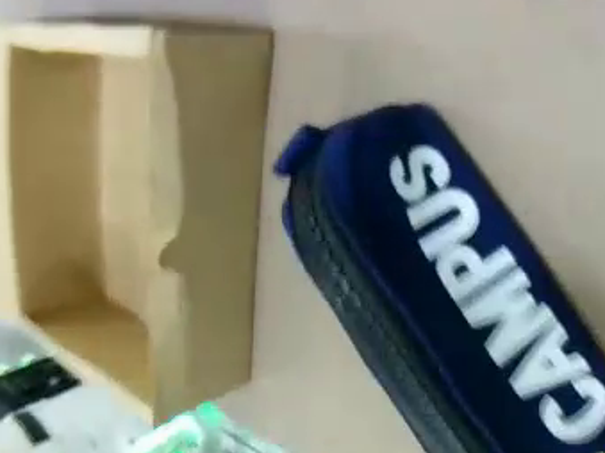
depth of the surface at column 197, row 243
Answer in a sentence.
From the viewpoint of this photo, the surface at column 197, row 243 is 0.373 metres away.
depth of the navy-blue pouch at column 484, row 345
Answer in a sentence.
From the viewpoint of this photo, the navy-blue pouch at column 484, row 345 is 0.272 metres away.
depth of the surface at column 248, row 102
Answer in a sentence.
From the viewpoint of this photo, the surface at column 248, row 102 is 0.379 metres away.
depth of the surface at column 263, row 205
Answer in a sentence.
From the viewpoint of this photo, the surface at column 263, row 205 is 0.410 metres away.
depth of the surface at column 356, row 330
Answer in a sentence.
From the viewpoint of this photo, the surface at column 356, row 330 is 0.267 metres away.
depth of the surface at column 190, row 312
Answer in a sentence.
From the viewpoint of this photo, the surface at column 190, row 312 is 0.382 metres away.
